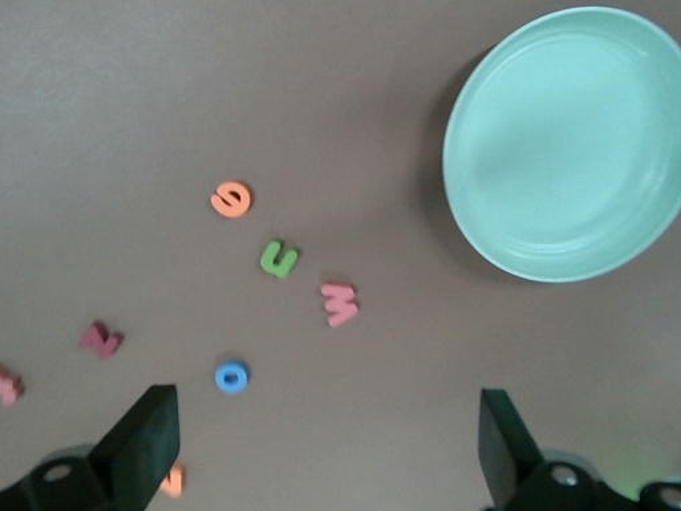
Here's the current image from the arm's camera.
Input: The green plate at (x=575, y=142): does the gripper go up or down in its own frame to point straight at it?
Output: up
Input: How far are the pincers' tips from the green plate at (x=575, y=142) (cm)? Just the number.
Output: 30.0
